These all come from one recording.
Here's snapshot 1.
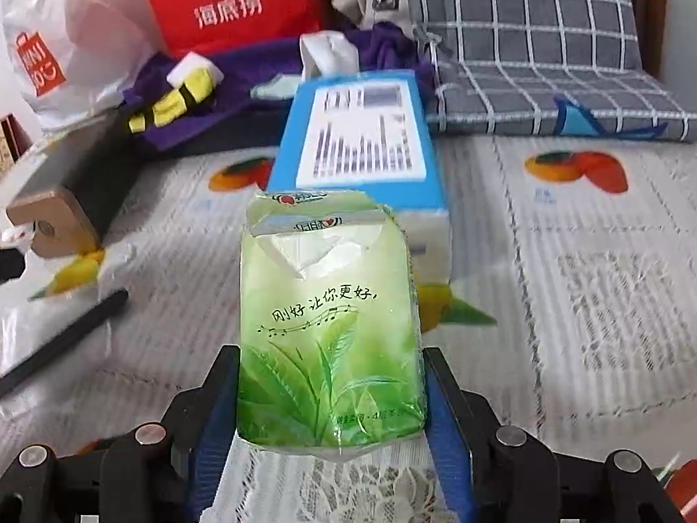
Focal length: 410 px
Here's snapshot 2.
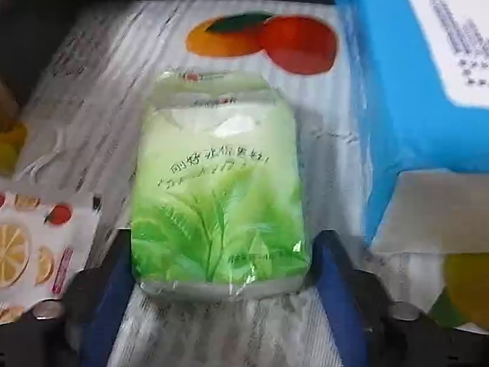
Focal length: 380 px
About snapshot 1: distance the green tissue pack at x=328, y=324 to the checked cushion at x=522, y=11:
16.2 in
